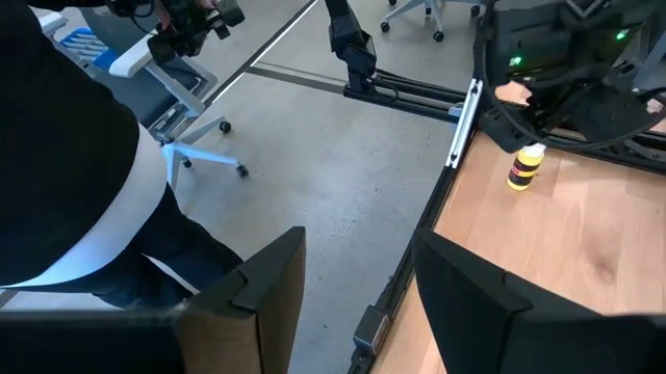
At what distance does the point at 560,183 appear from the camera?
543 mm

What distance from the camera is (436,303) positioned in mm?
88

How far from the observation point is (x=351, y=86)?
0.724m

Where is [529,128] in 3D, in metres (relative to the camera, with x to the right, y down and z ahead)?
(0.218, -0.062, 0.370)

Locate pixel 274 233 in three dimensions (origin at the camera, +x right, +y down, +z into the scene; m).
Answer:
(-0.262, 0.224, 1.555)

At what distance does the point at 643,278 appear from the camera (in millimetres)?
441

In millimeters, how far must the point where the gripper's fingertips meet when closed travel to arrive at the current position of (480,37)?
303

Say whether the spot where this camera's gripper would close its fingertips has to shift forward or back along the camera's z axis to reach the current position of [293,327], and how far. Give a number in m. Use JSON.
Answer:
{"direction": "back", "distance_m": 0.021}

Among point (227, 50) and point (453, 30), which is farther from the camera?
point (227, 50)

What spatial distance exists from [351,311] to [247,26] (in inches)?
98.04

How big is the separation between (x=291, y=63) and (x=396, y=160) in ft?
3.794

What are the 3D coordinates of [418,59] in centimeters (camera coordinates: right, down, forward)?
(56.1, -80.0, 215.8)

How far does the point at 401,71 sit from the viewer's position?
2115 mm

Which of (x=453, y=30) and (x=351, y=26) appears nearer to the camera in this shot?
(x=351, y=26)

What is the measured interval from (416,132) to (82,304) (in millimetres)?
1800

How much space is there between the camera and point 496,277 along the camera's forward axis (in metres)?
0.071

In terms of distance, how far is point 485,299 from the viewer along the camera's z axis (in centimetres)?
6.6

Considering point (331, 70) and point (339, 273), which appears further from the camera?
point (331, 70)

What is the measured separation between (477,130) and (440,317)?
621 mm

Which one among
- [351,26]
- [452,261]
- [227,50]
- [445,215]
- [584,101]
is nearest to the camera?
[452,261]

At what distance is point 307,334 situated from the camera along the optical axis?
1.272 metres

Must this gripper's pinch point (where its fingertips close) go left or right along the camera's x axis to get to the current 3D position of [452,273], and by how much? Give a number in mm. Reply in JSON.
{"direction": "right", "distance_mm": 18}

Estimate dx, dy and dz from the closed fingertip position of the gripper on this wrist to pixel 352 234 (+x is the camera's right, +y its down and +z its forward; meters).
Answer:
(0.082, 0.201, 1.386)

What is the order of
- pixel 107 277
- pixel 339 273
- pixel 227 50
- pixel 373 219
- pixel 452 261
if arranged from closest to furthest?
pixel 452 261 < pixel 107 277 < pixel 339 273 < pixel 373 219 < pixel 227 50

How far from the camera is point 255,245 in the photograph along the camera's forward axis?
1531 mm

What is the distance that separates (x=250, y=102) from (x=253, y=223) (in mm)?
934

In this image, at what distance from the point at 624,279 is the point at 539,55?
346 millimetres
